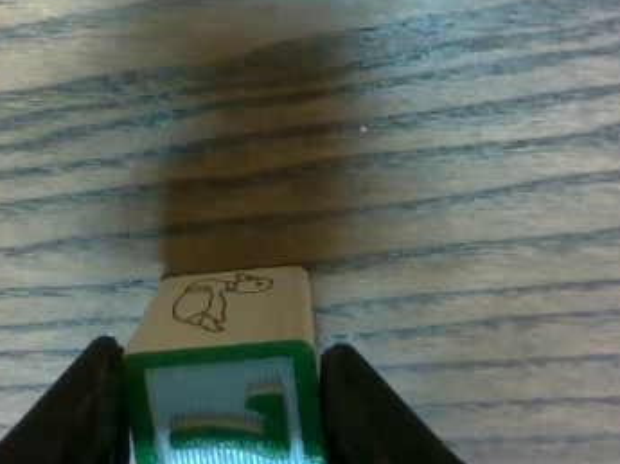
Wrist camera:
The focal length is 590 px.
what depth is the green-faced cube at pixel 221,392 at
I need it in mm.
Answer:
85 millimeters.
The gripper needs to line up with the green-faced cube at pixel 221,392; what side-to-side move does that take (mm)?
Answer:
Looks like 2 millimeters left.
